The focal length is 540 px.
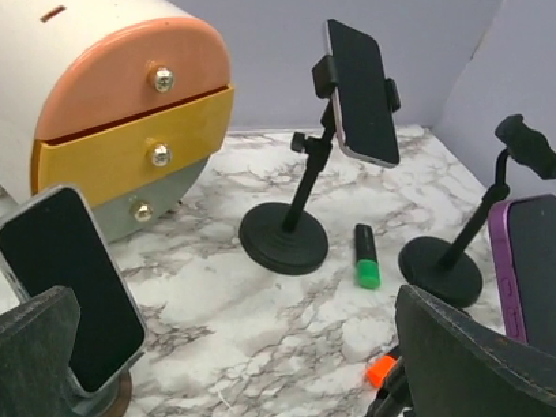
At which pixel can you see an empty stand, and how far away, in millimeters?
(439, 270), 682 millimeters

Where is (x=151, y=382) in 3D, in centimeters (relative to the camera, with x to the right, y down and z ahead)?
(-11.4, 15.8, 47.4)

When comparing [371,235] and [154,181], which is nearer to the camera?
[154,181]

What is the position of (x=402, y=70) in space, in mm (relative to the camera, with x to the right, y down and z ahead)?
(206, -228, 898)

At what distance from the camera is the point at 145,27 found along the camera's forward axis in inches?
16.81

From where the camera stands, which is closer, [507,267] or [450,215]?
[507,267]

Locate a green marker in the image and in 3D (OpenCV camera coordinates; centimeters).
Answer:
(365, 259), at (10.8, 6.4, 66.2)

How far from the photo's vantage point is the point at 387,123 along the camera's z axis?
51.0 centimetres

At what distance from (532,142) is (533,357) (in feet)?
1.701

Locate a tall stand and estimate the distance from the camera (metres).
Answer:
(284, 239), 0.642 metres

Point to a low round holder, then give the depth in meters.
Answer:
(86, 405), 0.385 meters

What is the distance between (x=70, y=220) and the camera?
37.3 centimetres

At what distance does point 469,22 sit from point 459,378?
89.4 centimetres

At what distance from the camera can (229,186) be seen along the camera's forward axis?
2.346ft

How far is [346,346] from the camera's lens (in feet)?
1.867

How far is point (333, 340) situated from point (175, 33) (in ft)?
1.128

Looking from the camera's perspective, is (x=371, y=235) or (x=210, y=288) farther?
(x=371, y=235)

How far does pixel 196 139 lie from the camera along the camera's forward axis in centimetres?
54.9

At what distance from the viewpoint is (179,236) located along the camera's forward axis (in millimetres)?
618

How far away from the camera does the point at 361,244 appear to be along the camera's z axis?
68.2 cm

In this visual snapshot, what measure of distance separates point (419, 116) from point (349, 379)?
0.607 m
